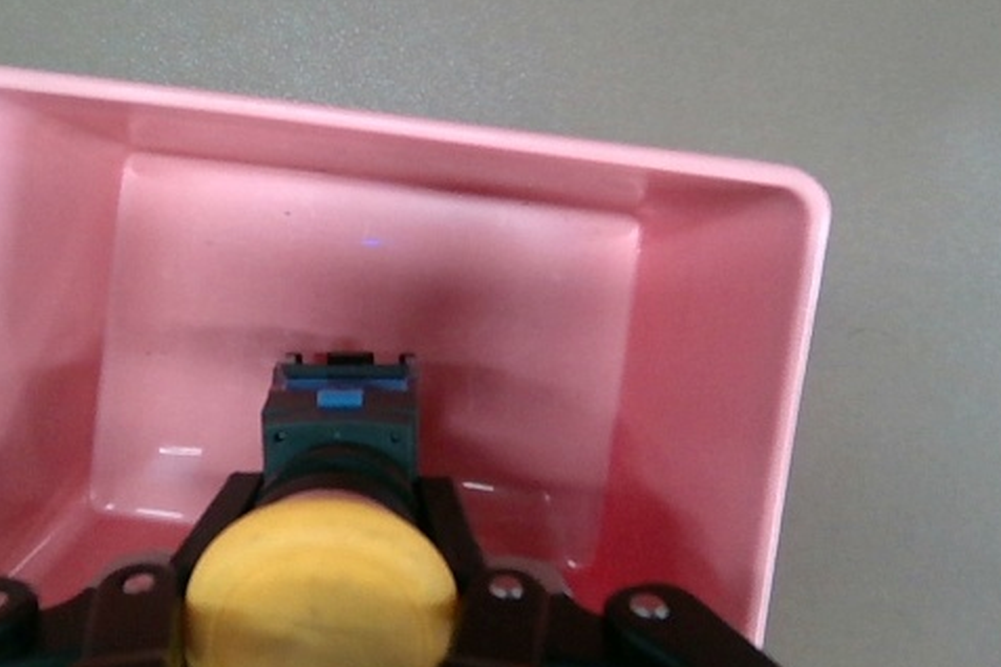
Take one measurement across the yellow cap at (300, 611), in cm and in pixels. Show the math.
Actual size ≈ 3.6 cm
Edge pixels: (187, 611), (454, 611)
Apparent size = 454 - 187 = 267 px
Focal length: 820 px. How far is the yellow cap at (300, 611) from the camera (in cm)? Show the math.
Distance = focal length · actual size / apparent size = 820 · 3.6 / 267 = 11.1 cm
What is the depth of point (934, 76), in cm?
19.7
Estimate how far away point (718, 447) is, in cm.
15.0
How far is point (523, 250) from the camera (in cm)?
19.6
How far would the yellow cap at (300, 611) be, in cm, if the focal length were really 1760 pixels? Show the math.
Distance = focal length · actual size / apparent size = 1760 · 3.6 / 267 = 23.7 cm
